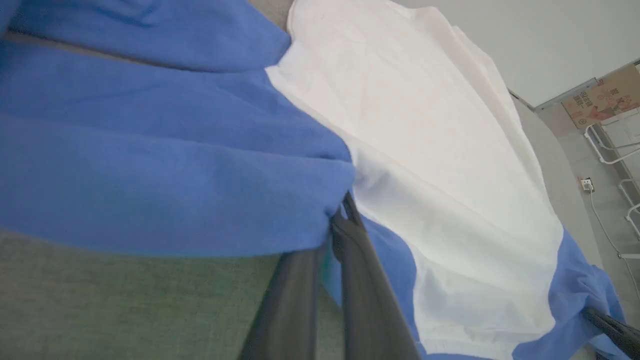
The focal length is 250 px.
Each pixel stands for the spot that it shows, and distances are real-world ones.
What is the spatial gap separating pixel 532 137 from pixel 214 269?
0.487 metres

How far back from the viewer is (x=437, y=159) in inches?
8.17

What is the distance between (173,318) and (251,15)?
164 mm

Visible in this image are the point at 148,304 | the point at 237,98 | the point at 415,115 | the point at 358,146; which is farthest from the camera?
the point at 415,115

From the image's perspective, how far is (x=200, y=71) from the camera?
0.425 ft

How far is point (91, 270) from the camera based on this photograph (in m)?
0.084

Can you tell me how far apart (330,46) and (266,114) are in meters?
0.098

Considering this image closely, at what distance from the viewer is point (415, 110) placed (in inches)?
8.59

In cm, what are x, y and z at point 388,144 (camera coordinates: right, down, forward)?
(5.1, -2.0, 18.3)

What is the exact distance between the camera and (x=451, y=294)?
0.156 m

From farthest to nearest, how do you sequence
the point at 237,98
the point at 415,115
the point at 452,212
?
the point at 415,115, the point at 452,212, the point at 237,98

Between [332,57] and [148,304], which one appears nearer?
[148,304]

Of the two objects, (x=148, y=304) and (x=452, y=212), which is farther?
(x=452, y=212)

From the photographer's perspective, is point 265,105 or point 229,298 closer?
point 229,298

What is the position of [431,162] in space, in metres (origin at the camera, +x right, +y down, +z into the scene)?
(0.093, -0.007, 0.202)

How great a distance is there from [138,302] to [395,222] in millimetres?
137

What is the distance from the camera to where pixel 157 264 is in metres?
0.094

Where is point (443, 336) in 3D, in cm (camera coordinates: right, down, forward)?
(7.9, 10.6, 15.2)

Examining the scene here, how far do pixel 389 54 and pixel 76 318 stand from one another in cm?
27.1

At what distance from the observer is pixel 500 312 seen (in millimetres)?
175

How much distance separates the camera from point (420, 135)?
0.208 metres

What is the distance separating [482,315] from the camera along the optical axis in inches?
6.61

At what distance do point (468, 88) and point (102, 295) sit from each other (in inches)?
14.12
